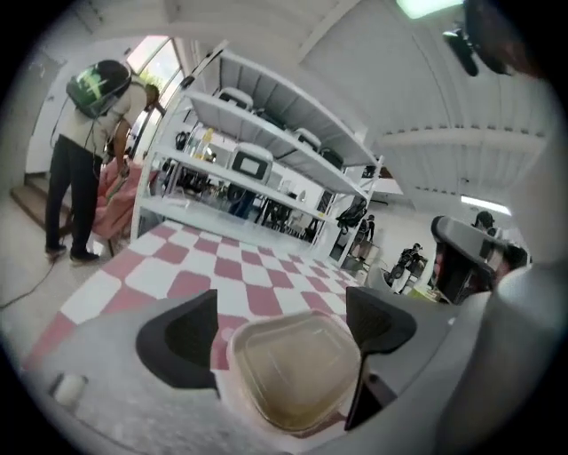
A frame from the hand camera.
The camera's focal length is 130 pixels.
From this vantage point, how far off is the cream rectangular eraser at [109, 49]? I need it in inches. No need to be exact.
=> There isn't a cream rectangular eraser in this view.
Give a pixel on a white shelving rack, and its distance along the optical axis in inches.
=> [238, 174], 38 inches
